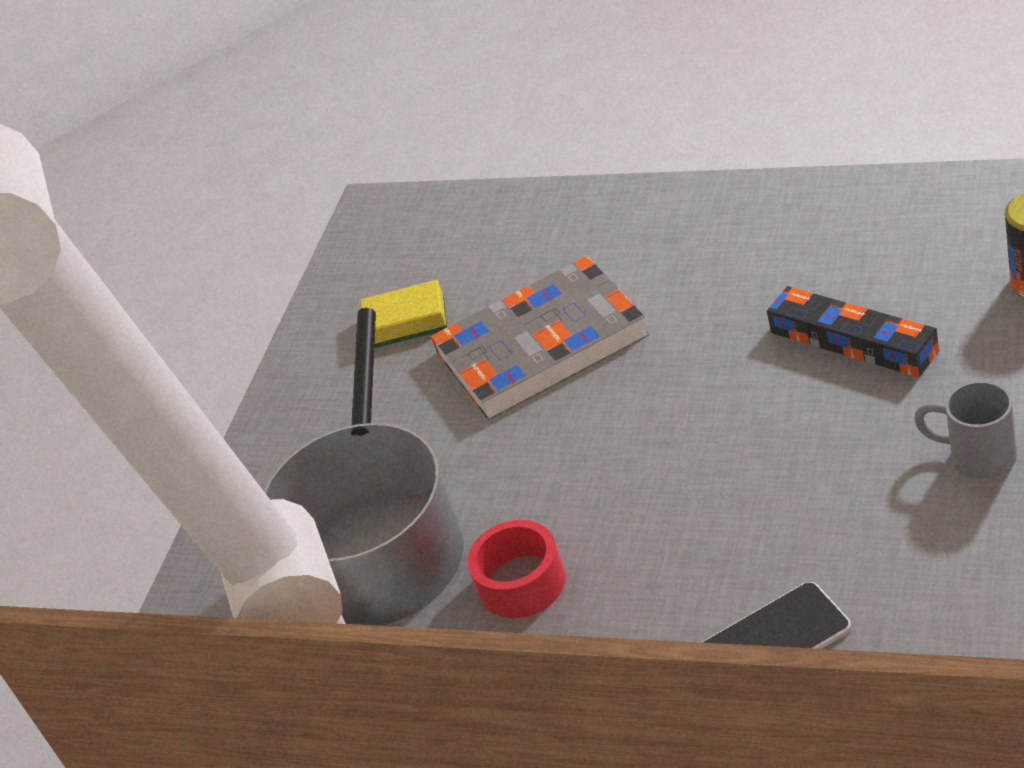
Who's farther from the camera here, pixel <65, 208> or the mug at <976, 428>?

pixel <65, 208>

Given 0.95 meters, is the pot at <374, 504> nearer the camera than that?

No.

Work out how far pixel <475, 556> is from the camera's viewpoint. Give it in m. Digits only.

1.96

